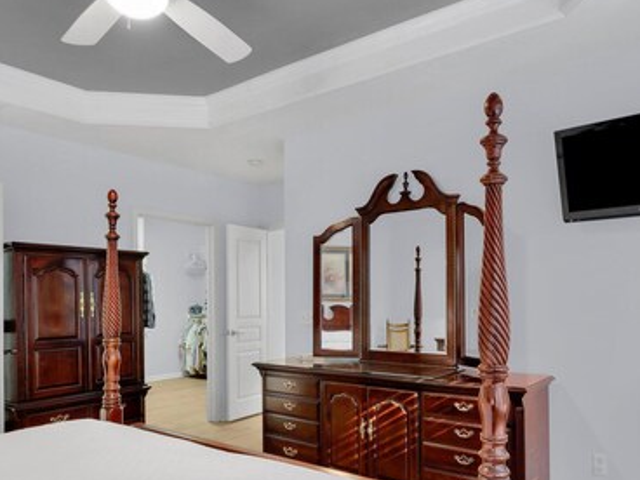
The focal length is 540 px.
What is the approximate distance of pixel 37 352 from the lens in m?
3.63

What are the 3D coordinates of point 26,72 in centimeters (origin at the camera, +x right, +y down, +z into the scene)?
(-187, -106, 362)

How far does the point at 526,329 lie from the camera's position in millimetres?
2974

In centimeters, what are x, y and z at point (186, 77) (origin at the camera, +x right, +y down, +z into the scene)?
(-87, -105, 369)

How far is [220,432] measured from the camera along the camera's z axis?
4797 millimetres

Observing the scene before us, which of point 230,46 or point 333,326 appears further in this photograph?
point 333,326

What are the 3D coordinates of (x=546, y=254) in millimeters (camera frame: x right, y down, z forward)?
(1249, 87, 2952)

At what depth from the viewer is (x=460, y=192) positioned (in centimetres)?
328

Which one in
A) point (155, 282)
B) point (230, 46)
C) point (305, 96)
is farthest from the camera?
point (155, 282)

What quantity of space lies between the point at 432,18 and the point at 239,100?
4.99 ft

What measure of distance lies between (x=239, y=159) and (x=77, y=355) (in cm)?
215

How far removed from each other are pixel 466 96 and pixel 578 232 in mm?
1070

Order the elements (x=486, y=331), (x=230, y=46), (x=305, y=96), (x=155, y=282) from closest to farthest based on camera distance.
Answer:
(x=486, y=331)
(x=230, y=46)
(x=305, y=96)
(x=155, y=282)

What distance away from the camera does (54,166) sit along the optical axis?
14.2 ft

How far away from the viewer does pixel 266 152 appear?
15.5ft

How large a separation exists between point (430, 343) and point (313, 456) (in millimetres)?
959

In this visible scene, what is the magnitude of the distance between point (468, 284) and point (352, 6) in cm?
160

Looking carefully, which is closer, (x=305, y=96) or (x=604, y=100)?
(x=604, y=100)

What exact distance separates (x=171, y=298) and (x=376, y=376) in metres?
5.79

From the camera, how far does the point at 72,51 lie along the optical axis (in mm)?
3317

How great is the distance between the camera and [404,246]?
3318 millimetres

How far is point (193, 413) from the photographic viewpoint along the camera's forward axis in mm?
5548

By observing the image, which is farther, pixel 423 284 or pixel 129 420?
pixel 129 420
